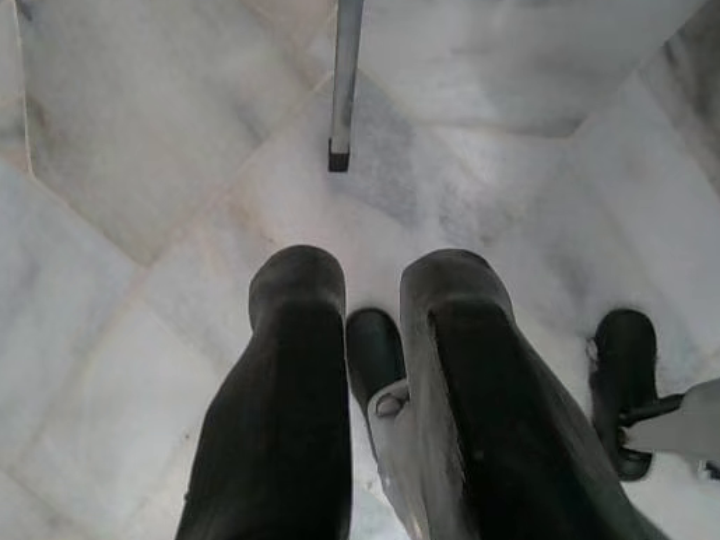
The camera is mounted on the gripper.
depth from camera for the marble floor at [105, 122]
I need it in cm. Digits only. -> 60.1
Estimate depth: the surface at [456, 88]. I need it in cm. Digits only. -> 62.6
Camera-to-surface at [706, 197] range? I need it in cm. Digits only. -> 65.8
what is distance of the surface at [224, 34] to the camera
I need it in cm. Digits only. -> 60.1
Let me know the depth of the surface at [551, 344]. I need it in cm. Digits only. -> 65.6
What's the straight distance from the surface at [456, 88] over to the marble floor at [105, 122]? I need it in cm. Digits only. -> 38.9
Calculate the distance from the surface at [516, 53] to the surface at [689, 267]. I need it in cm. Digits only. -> 31.4
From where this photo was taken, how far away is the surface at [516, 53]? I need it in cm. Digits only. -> 62.8
